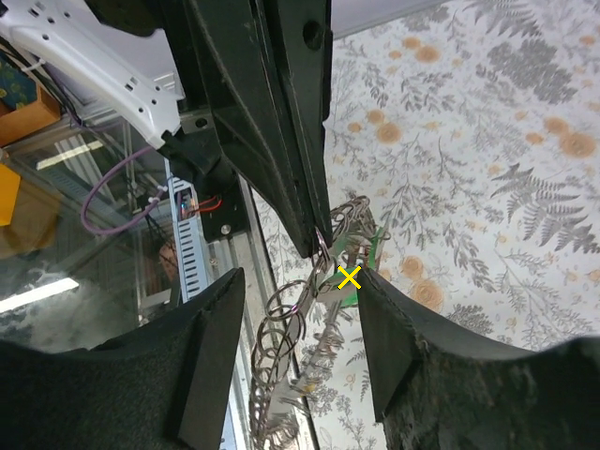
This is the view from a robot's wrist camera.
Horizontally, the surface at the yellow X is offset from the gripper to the right.
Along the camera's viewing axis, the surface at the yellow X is 159 mm out.
